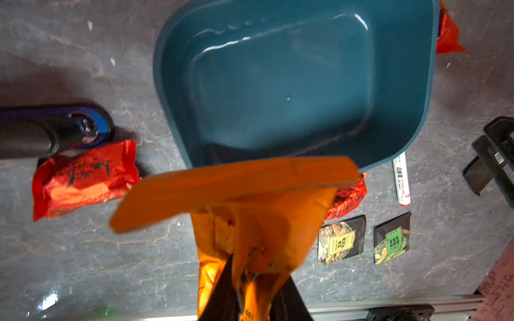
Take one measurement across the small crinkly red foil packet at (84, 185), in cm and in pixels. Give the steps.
Actual size ≈ 4.3 cm
Endpoints: (78, 155), (89, 204)
Size in the image = sqrt((89 - 78)^2 + (204 - 155)^2) = 50 px
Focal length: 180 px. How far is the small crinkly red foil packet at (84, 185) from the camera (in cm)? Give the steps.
Depth = focal length * actual size / size in the image = 180 * 4.3 / 50 = 15.5 cm
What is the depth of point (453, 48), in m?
0.196
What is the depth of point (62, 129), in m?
0.136
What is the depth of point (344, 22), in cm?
19.9
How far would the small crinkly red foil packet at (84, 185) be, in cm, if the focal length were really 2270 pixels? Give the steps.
Depth = focal length * actual size / size in the image = 2270 * 4.3 / 50 = 195.2 cm
